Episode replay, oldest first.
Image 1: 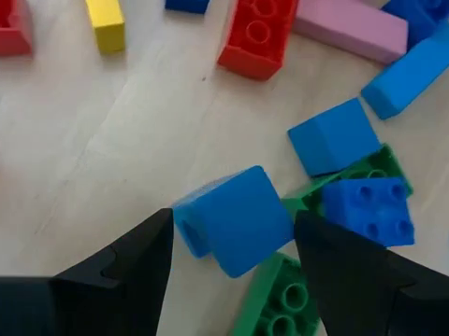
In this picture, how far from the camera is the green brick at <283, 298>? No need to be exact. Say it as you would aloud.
Six inches
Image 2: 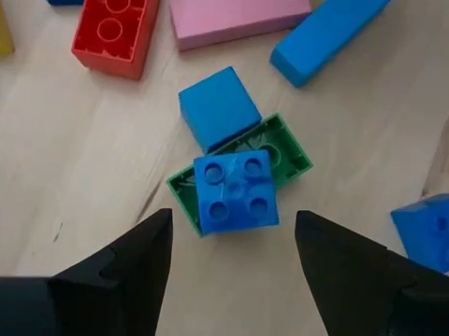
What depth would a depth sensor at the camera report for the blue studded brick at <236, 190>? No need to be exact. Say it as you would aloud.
Five inches
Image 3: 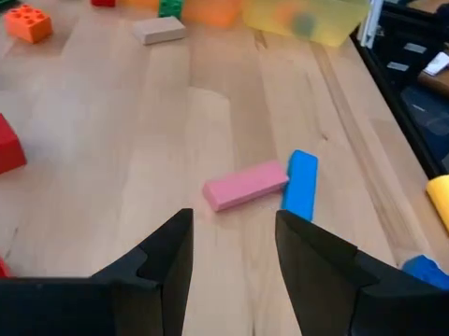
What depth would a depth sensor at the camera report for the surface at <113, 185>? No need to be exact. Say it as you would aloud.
Nine inches
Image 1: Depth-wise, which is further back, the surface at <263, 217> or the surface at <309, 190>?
The surface at <309, 190>
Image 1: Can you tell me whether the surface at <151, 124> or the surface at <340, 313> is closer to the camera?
The surface at <340, 313>
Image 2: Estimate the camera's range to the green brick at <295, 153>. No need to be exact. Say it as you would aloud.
Six inches
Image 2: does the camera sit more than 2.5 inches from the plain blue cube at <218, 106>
Yep
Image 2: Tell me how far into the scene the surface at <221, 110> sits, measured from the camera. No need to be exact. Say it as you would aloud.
Six inches
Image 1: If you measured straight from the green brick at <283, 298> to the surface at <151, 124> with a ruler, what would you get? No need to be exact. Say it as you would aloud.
Four inches
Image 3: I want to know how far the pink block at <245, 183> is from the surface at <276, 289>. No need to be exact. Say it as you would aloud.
Three inches
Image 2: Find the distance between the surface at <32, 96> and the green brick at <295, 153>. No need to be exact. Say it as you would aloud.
Six inches
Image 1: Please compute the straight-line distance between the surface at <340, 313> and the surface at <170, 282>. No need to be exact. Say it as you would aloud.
Four inches
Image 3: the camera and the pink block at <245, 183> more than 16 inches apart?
Nope
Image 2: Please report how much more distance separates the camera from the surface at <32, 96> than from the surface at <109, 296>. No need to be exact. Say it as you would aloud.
Four inches
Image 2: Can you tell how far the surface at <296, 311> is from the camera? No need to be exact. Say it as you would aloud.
Six inches
